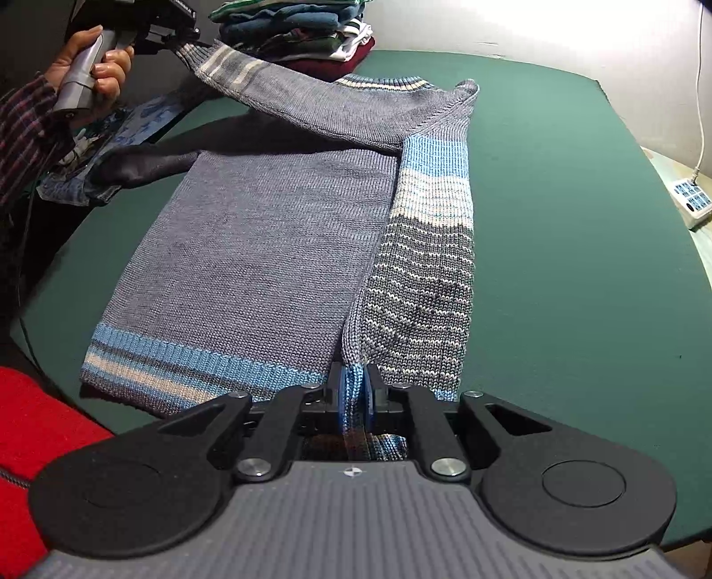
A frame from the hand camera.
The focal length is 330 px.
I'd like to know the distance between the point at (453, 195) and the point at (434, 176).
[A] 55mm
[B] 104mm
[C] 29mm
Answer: C
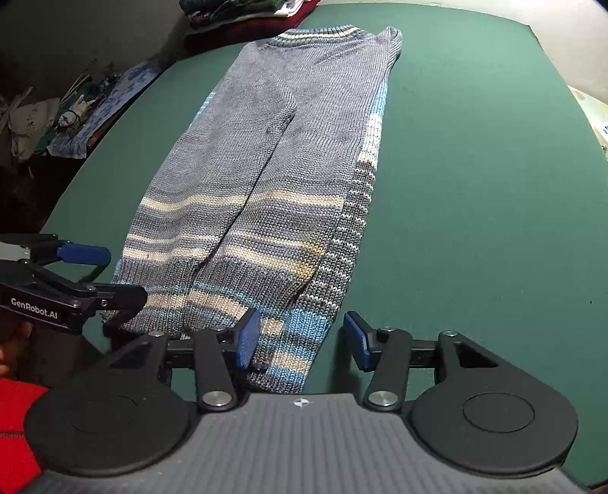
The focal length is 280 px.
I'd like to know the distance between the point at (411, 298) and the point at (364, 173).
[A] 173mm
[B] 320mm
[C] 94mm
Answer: C
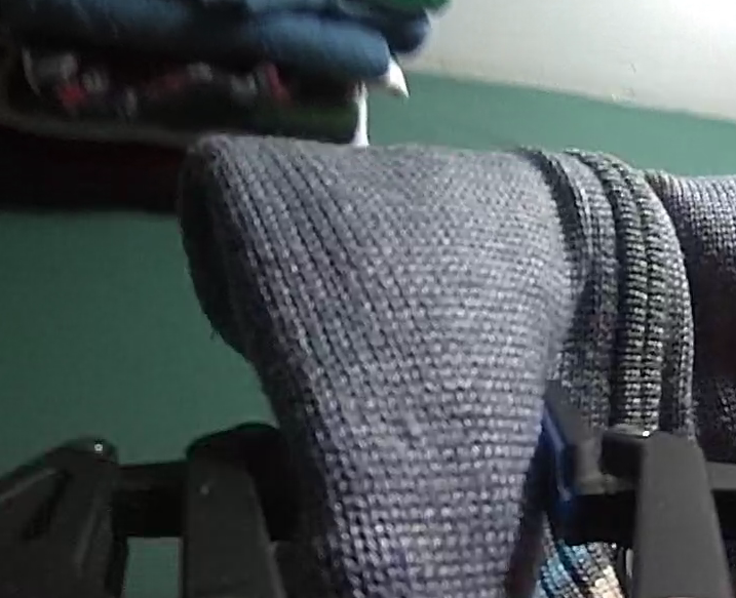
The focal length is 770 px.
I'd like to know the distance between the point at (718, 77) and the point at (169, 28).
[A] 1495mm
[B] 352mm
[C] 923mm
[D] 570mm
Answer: D
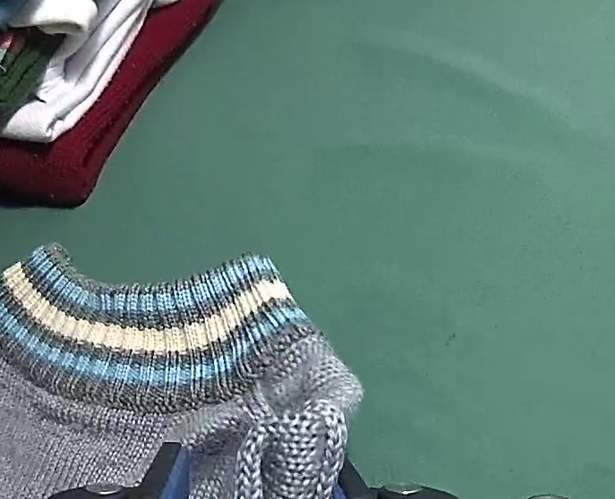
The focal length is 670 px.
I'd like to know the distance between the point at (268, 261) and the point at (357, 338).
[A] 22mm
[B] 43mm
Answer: B
